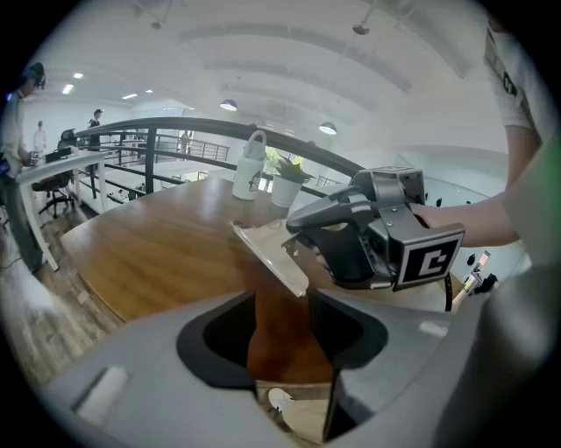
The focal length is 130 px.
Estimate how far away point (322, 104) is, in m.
3.129
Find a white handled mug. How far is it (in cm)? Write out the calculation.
Position in the image: (250, 176)
Edge pixels: (238, 162), (263, 168)
Size in pixels = √((263 - 238)² + (168 - 162)²) = 26 px
Actual size ≈ 7.7 cm
Distance from the camera = focal length · actual size / size in pixels = 130 · 7.7 / 26 = 38.5 cm
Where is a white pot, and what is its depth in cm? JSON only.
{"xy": [288, 179], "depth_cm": 40.8}
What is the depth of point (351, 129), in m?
3.621
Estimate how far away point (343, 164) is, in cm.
63.5
